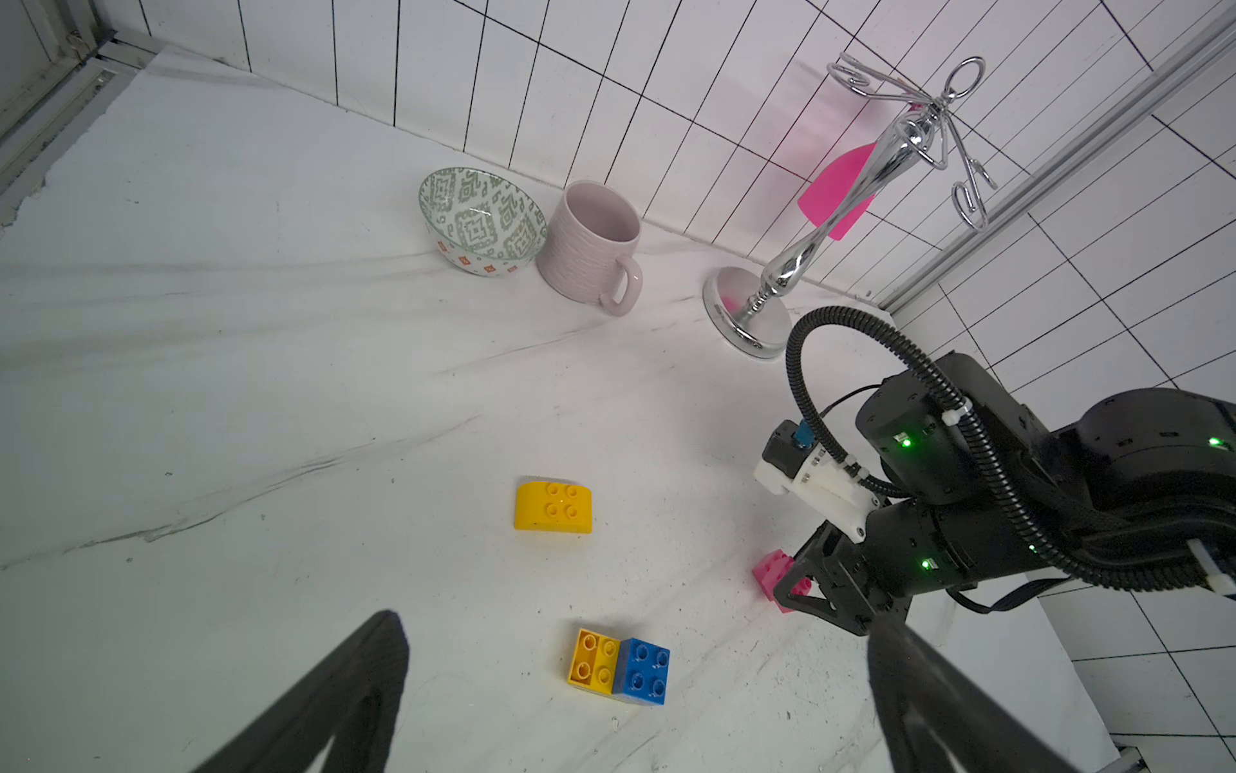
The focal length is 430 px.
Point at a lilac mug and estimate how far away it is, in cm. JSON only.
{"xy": [586, 259], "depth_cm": 44.4}
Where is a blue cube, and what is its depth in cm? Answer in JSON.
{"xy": [641, 672], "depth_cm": 29.7}
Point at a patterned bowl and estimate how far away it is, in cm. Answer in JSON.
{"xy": [486, 221], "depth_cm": 44.5}
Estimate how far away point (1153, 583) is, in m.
0.191
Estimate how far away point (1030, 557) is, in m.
0.232
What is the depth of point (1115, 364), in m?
0.630
